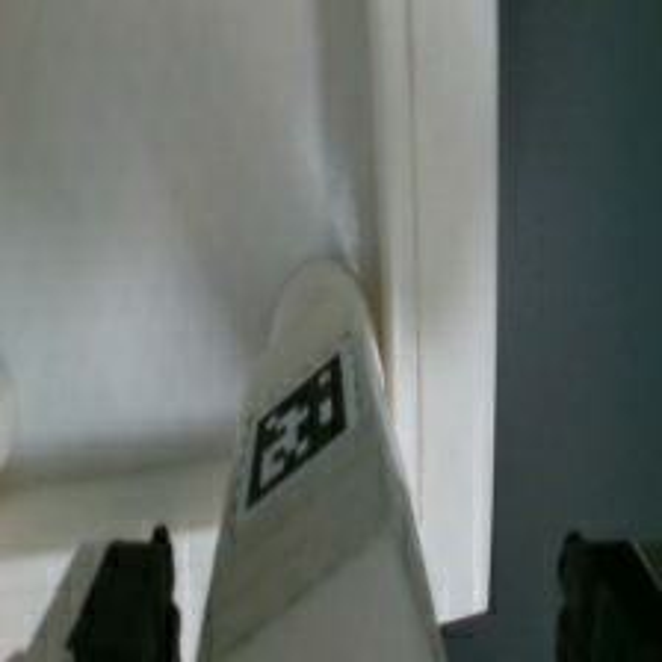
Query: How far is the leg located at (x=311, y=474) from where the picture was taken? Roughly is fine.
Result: That's 8 cm.
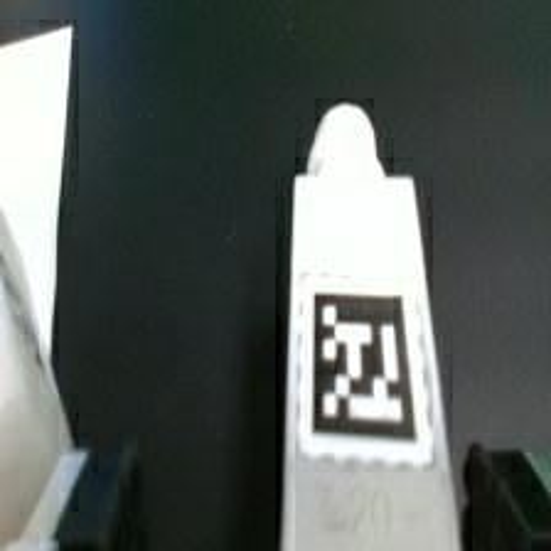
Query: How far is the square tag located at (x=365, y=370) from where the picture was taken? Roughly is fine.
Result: That's 8 cm.
